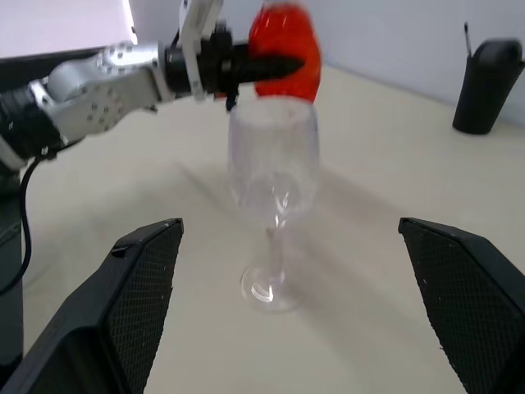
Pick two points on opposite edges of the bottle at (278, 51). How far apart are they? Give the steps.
Real size ≈ 7.2 cm
Edge pixels: (250, 51), (319, 51)
Size in pixels = 319 - 250 = 69 px
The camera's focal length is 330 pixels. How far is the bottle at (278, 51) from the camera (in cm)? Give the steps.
Distance = focal length * real size / size in pixels = 330 * 7.2 / 69 = 34.4 cm
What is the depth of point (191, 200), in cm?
43.1
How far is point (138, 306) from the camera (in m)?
0.070
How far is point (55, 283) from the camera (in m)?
0.331
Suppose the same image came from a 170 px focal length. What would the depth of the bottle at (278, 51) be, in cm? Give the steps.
Distance = focal length * real size / size in pixels = 170 * 7.2 / 69 = 17.7 cm
